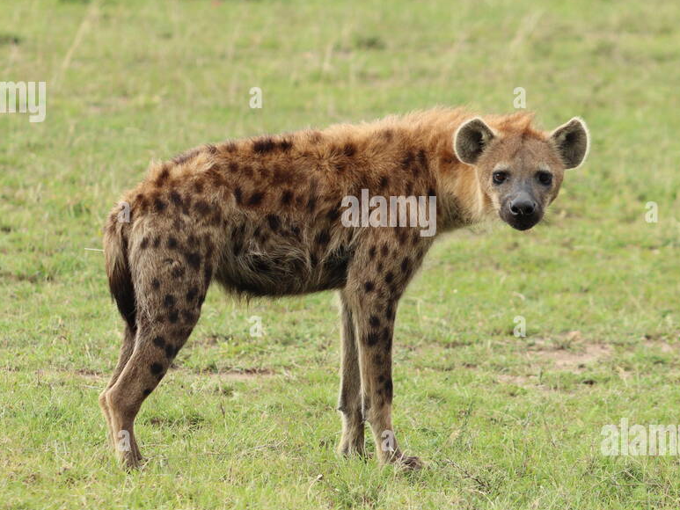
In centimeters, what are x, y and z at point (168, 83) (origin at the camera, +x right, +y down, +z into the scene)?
(-126, -125, 1043)

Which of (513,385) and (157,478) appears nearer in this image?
(157,478)

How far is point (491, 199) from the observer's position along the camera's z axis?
5.66 m

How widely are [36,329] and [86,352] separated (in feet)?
1.20

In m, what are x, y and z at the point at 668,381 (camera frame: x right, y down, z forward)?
(1.59, 0.61, 6.81)

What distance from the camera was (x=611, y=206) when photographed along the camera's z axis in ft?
29.7

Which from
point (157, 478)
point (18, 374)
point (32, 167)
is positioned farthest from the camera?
point (32, 167)

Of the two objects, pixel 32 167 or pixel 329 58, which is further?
pixel 329 58

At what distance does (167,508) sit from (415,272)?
1.49 meters

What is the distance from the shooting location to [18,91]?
991 cm

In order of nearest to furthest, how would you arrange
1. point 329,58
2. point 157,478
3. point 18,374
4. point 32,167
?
point 157,478 → point 18,374 → point 32,167 → point 329,58

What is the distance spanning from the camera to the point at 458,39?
11901mm

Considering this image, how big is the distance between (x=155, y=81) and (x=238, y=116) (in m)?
0.90

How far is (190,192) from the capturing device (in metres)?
5.20

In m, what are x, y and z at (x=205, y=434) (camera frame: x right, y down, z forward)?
(-0.54, 0.73, 5.75)

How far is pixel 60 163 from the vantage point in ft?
28.9

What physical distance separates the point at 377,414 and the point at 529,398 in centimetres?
120

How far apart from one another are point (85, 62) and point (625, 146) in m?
4.06

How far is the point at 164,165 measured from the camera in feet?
17.2

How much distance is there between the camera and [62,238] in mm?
7874

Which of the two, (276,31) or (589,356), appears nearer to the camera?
(589,356)

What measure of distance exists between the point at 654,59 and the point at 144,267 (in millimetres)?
7745

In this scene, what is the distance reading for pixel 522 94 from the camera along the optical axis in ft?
30.4
